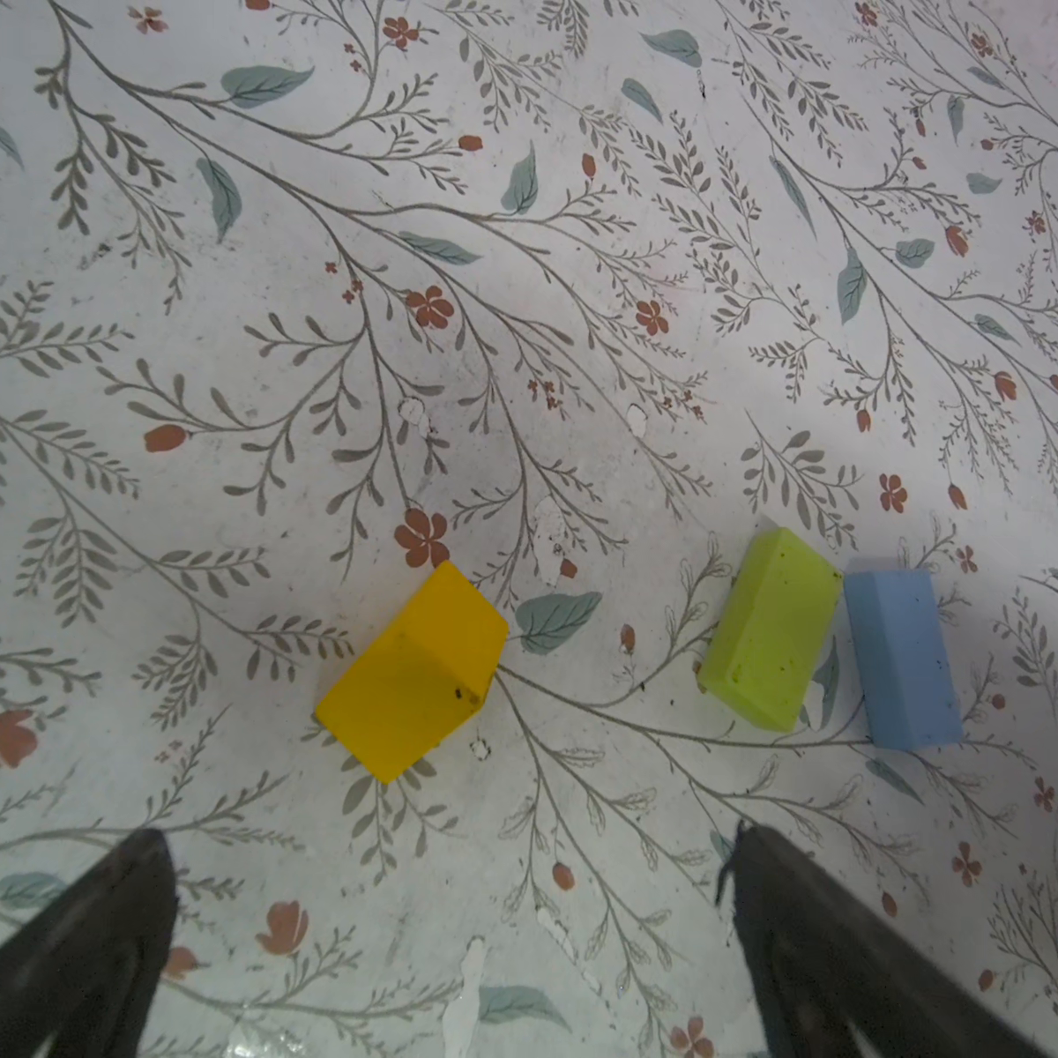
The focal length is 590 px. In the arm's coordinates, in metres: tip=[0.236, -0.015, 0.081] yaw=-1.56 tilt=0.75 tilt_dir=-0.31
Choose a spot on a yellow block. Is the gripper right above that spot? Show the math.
Yellow block: at (409, 673)
Spot straight below the gripper: (374, 784)
Error right in the image ≈ 0.004 m
Error up in the image ≈ 0.028 m
Image right, in the arm's axes = (cos(yaw), sin(yaw)) = (cos(-1.56), sin(-1.56)) = (0.011, -1.000)
Image up, in the arm's axes = (-sin(yaw), cos(yaw)) = (1.000, 0.011)
Move = error right × image right + error up × image up = 0.004 × (0.011, -1.000) + 0.028 × (1.000, 0.011) = (0.028, -0.004) m
New position = tip + move = (0.236, -0.015) + (0.028, -0.004) = (0.264, -0.019) m
Distance to move = √(0.028² + (-0.004)²) = 0.028 m
Lined up (within 0.02 m)? 0.028 ≥ 0.02, so no
